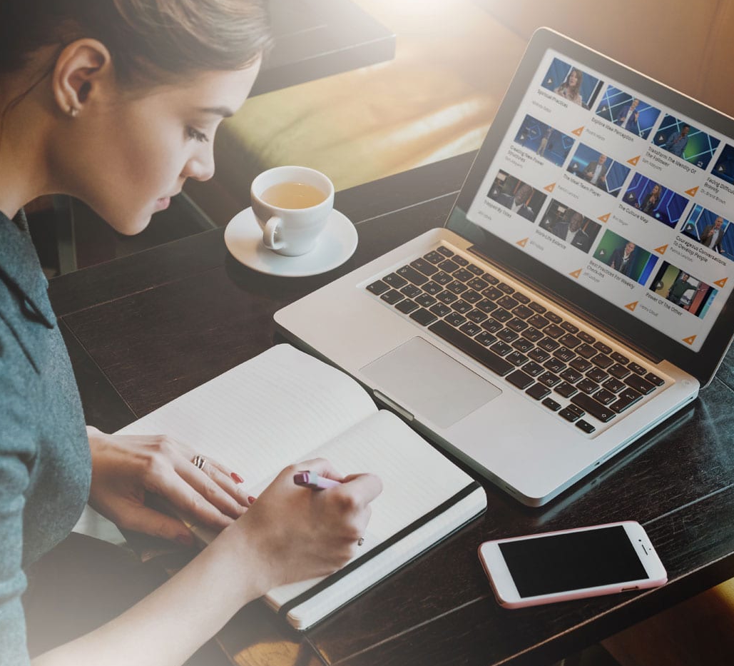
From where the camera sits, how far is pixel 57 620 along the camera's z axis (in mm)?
789

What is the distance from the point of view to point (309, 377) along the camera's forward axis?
0.85 metres

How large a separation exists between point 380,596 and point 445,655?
69mm

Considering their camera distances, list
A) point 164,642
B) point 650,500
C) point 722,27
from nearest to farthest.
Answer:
1. point 164,642
2. point 650,500
3. point 722,27

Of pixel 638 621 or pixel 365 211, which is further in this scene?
pixel 365 211

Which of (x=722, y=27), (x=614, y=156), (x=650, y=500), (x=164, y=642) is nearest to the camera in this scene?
(x=164, y=642)

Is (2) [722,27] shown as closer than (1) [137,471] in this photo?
No

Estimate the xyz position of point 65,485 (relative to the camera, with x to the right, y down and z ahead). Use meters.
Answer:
(-0.23, 0.12, 0.65)

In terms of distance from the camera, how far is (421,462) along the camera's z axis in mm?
767

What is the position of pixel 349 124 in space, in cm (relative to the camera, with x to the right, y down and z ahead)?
(-4, -42, 168)

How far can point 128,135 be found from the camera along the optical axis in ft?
1.97

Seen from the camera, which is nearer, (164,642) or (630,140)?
(164,642)

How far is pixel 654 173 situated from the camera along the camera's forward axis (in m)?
0.88

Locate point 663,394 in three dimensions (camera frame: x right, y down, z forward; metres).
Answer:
(0.30, 0.06, 0.84)

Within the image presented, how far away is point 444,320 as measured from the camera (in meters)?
0.94

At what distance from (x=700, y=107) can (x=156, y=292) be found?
62 centimetres

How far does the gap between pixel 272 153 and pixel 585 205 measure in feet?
2.79

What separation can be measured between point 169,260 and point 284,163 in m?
0.65

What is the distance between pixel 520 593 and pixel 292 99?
132cm

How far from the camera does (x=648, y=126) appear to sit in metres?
0.88

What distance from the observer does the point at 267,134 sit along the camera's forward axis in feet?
5.47

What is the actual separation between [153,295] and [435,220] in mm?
375

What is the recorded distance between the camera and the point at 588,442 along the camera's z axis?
0.80 meters
